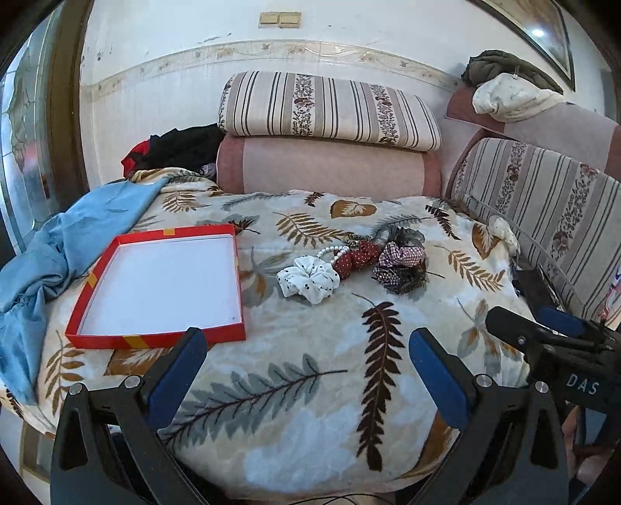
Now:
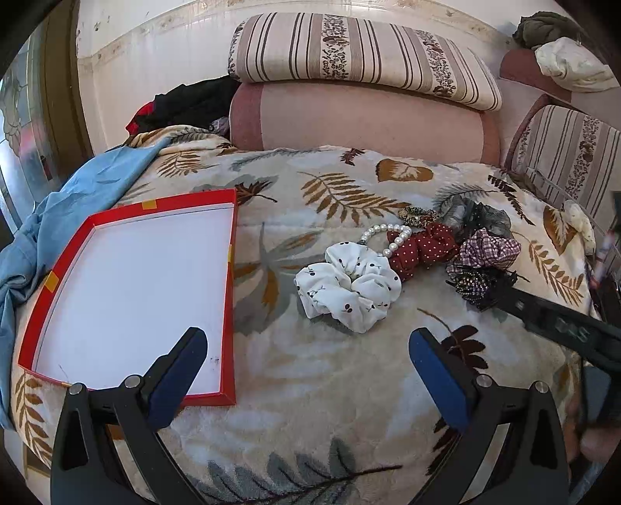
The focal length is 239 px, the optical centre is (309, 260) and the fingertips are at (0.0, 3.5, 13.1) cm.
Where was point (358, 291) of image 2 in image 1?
[313, 281]
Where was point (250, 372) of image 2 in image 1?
[253, 324]
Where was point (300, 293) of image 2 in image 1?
[280, 281]
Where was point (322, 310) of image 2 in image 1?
[293, 288]
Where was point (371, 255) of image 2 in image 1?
[321, 262]
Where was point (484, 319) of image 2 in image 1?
[400, 299]
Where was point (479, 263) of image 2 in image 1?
[391, 263]
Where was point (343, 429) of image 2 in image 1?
[309, 350]
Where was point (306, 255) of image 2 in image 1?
[282, 265]
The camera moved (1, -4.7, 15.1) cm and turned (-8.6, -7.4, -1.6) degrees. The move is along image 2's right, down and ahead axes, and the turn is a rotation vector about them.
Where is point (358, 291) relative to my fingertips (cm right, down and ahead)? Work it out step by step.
Same point in image 1: (313, 281)
Lens distortion: small
With the camera's turn undone = (313, 281) rotated by (8.6, 7.4, 1.6) degrees = (344, 246)
Parallax in y = 246 − 291 = -45 px
Pixels from centre = 246 − 260 = -14 px
Depth = (focal length × move down − pixels from centre × move ahead) / parallax = (239 × (-4.7) − (-14) × 15.1) / (-45) = (-1123.3 − (-211.4)) / (-45) = -911.9 / (-45) = 20.3 cm
Right of the camera = (x − centre x) × depth / focal length = (358 − 309) × 20.3 / 239 = 4.2 cm
Down from the camera = (y − centre y) × depth / focal length = (291 − 260) × 20.3 / 239 = 2.6 cm
Offset = (right, down, depth) − fingertips = (4.2, 2.6, 20.3) − (0.0, 3.5, 13.1) = (4.2, -0.9, 7.2) cm
Is that point where the fingertips would close? no
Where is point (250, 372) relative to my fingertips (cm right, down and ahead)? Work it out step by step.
Same point in image 1: (253, 324)
Lens distortion: too large to triangulate
Depth by eye ≈ 16.0 cm
Right of the camera ≈ -4.4 cm
Down from the camera ≈ 8.3 cm
Offset = (right, down, depth) − fingertips = (-4.4, 8.3, 16.0) − (0.0, 3.5, 13.1) = (-4.4, 4.8, 2.9) cm
Is that point where the fingertips would close? no
